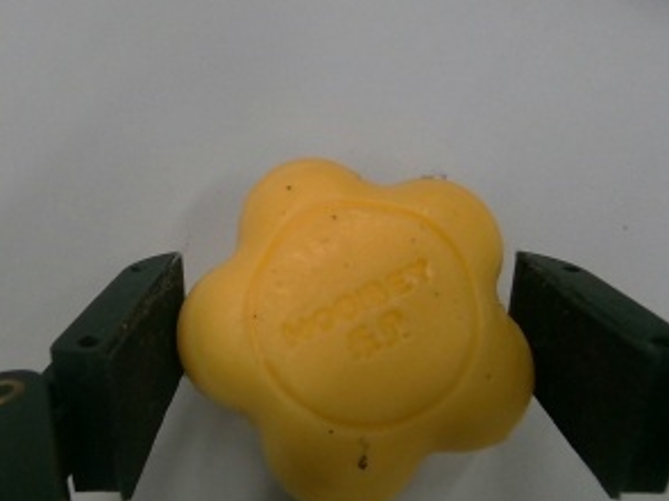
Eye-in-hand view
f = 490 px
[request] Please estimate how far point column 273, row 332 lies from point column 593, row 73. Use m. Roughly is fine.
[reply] approximately 0.12 metres
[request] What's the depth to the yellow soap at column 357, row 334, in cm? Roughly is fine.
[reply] approximately 8 centimetres
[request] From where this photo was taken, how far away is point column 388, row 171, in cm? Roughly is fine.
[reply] approximately 13 centimetres
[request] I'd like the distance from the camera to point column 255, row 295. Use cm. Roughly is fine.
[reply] approximately 8 centimetres
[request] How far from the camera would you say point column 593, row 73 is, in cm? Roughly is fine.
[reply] approximately 14 centimetres
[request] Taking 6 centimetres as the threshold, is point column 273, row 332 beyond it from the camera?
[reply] yes
